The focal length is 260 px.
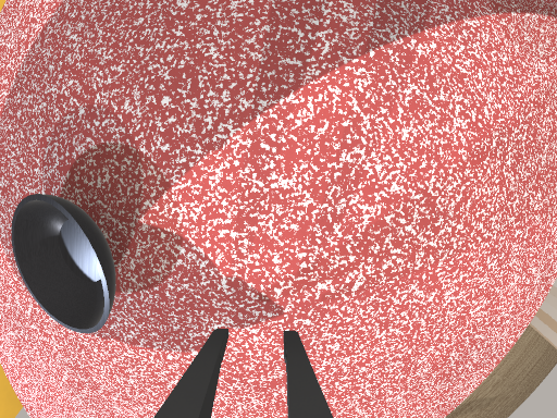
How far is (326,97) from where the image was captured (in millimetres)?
108

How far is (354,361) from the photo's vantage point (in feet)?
0.478

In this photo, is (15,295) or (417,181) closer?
(417,181)

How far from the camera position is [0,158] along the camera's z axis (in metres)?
0.109

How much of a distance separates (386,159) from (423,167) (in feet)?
0.073

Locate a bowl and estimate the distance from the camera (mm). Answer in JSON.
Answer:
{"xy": [64, 261], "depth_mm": 123}

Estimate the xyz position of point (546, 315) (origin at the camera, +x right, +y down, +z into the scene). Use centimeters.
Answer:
(178.9, 70.7, 91.4)

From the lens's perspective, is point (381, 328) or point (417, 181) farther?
point (381, 328)

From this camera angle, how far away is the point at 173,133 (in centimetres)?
11.1

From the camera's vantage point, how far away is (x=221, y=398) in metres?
0.155

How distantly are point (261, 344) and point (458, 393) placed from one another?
22.6cm

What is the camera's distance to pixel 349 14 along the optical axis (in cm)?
9.7

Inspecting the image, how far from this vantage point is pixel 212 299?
0.433 ft

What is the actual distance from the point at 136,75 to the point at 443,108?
0.158 metres

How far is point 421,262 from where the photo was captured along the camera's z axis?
0.128m

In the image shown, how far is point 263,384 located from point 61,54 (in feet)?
0.838

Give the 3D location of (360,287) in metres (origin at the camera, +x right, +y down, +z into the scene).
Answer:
(0.045, 0.043, 0.131)

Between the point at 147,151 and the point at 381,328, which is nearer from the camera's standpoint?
the point at 147,151
